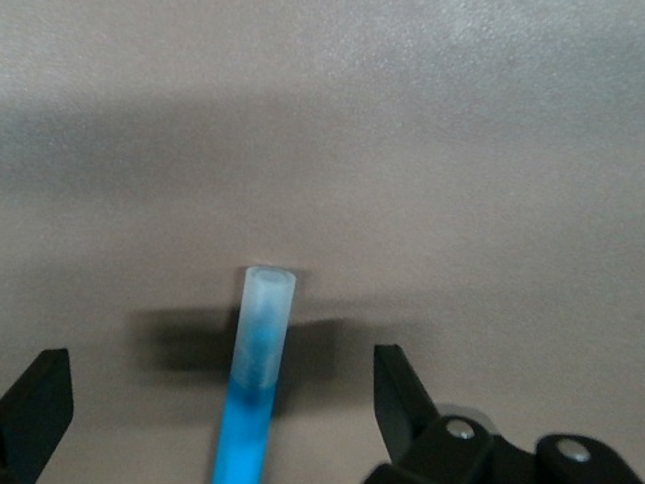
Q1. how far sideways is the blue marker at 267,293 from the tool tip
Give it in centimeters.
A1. 1.4 centimeters to the right.

